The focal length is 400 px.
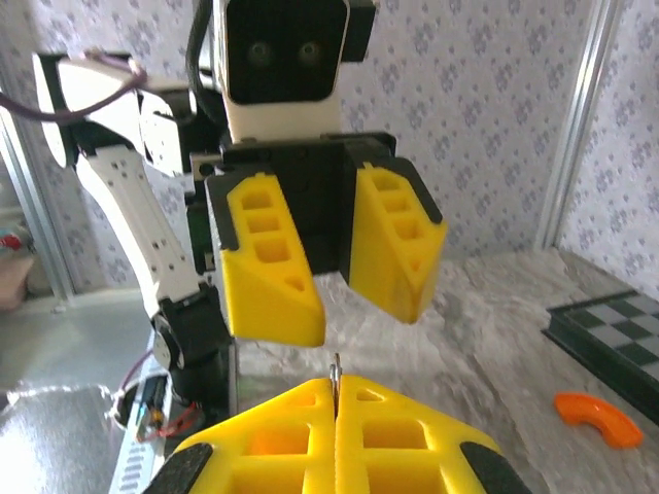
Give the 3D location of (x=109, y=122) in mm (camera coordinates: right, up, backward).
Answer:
(-205, 115, -369)

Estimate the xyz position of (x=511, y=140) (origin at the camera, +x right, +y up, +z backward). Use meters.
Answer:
(0.374, 0.222, -0.829)

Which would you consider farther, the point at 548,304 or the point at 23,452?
the point at 548,304

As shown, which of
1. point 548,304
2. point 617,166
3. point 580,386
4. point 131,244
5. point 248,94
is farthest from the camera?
point 617,166

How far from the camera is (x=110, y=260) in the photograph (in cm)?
74.3

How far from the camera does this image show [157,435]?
1.487 ft

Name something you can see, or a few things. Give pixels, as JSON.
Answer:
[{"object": "keyring", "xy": [335, 368]}]

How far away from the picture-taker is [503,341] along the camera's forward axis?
61.0 centimetres

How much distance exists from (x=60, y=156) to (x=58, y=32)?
0.265 m

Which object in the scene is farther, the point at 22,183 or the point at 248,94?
the point at 22,183

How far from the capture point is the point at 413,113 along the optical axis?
29.76 inches

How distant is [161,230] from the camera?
1.498 feet

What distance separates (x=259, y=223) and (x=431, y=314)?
581mm

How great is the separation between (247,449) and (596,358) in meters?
0.610

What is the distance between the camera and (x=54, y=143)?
1.467 feet

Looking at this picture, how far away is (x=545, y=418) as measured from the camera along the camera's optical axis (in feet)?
1.572

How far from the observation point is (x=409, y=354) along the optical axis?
586mm

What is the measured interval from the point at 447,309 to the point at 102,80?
0.581m
